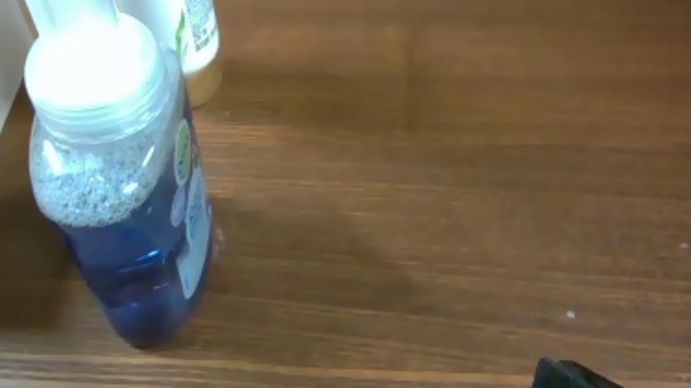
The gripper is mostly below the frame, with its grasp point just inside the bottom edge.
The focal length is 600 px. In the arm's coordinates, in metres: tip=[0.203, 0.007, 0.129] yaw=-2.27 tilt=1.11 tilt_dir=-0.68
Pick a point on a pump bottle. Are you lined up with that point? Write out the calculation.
Pump bottle: at (117, 150)
Where the gripper would land if lowered straight down: below the image
Offset right in the image ≈ -0.042 m
Offset up in the image ≈ 0.080 m
Image right, in the arm's axes = (cos(yaw), sin(yaw)) = (cos(-2.27), sin(-2.27)) = (-0.644, -0.765)
Image up, in the arm's axes = (-sin(yaw), cos(yaw)) = (0.765, -0.644)
Move = offset right * image right + offset up * image up = -0.042 * (-0.644, -0.765) + 0.080 * (0.765, -0.644) = (0.088, -0.019) m
New position = tip + move = (0.203, 0.007) + (0.088, -0.019) = (0.291, -0.012) m
Length of the move = sqrt(0.088^2 + (-0.019)^2) = 0.090 m
Lined up (within 0.02 m)? 0.090 >= 0.02, so no
